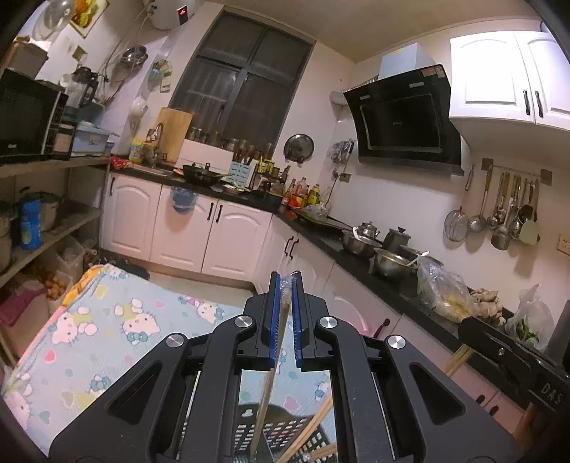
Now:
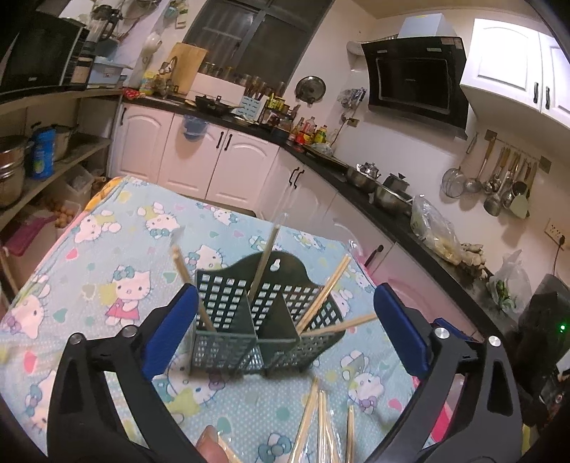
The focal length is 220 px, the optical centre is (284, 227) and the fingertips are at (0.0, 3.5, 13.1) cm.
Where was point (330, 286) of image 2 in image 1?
[319, 417]
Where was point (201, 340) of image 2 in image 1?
out of view
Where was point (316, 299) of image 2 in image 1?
[303, 431]
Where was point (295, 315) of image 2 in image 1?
[276, 448]
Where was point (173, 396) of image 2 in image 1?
out of view
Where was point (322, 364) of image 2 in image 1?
out of view
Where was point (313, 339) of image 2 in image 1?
out of view
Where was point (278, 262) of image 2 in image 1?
[250, 411]
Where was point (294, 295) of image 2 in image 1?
[275, 430]
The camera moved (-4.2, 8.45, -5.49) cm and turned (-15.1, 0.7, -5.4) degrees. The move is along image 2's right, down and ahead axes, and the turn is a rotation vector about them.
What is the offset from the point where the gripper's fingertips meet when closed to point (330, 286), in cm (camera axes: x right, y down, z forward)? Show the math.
In image 1: (319, 417)
Lens distortion: too large to triangulate
Estimated depth ≈ 28.0 cm
Right of the camera ≈ 6.1 cm
Down from the camera ≈ 7.8 cm
Offset = (right, down, depth) − fingertips = (6.1, 7.8, 28.0) − (0.0, 3.5, 13.1) = (6.1, 4.3, 14.9) cm
If I closed now, would that point be between the fingertips? no
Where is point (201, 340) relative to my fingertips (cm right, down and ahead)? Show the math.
In image 1: out of view, so can't triangulate
Estimated depth ≈ 17.5 cm
Right of the camera ≈ -7.8 cm
Down from the camera ≈ 10.6 cm
Offset = (right, down, depth) − fingertips = (-7.8, 10.6, 17.5) − (0.0, 3.5, 13.1) = (-7.8, 7.1, 4.4) cm
If I closed now, would that point be between the fingertips? no
